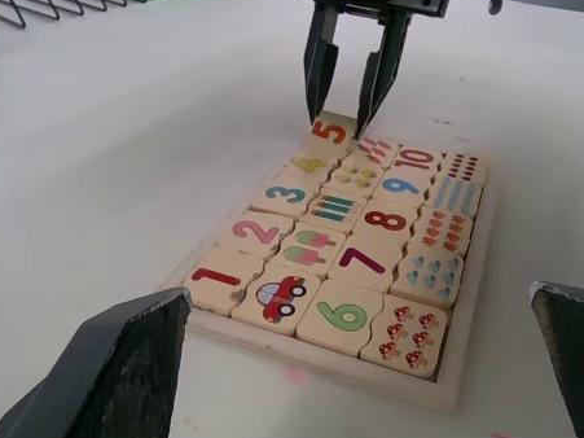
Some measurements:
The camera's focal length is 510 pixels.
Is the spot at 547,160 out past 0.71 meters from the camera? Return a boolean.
False
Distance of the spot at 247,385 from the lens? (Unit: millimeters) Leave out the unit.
180
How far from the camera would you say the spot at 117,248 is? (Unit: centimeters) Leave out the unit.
24.1
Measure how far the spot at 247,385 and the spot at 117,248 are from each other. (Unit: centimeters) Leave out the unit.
10.1
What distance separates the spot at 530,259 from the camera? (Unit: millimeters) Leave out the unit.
244
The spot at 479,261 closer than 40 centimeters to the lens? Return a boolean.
True
